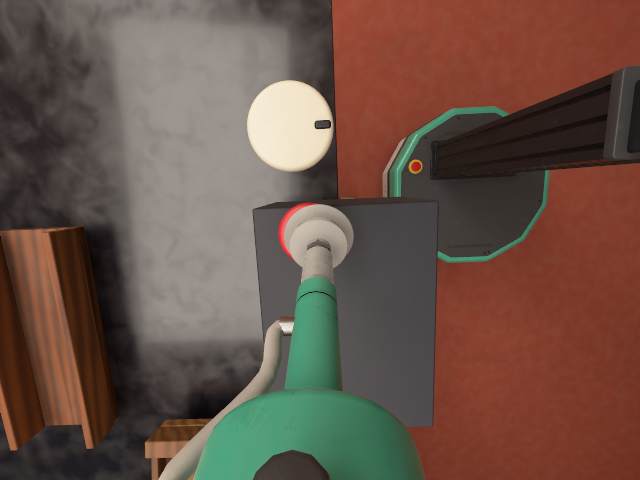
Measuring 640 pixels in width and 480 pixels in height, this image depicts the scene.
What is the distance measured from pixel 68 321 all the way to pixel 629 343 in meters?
2.083

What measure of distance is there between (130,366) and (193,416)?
115mm

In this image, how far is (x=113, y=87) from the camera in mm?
351

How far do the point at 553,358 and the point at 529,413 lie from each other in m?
0.310

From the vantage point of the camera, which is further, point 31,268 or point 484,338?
point 484,338

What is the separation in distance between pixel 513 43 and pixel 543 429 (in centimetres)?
179.9

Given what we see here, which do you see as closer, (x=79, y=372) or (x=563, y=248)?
(x=79, y=372)

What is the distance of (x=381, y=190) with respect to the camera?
129.0 cm

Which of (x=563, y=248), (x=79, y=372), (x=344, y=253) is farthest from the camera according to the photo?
(x=563, y=248)

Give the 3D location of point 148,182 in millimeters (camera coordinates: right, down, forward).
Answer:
(-215, -72, 370)

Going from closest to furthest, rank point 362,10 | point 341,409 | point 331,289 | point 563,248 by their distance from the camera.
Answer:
1. point 341,409
2. point 331,289
3. point 362,10
4. point 563,248

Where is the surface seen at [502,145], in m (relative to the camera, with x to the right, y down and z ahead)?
(0.387, -0.201, 0.625)

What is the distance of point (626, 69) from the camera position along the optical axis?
366 millimetres

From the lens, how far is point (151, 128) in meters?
0.358

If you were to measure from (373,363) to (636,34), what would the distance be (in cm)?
176.0

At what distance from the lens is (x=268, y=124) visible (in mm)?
214

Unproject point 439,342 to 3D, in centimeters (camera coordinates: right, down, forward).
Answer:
(57.2, 49.0, 140.9)

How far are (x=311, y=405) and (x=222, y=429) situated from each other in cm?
2.0

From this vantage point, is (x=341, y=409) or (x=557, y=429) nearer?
(x=341, y=409)

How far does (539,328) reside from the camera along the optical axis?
1.388 meters

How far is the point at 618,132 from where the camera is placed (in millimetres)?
379

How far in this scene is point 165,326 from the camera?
1.324 feet

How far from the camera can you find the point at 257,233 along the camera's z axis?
25.7 cm
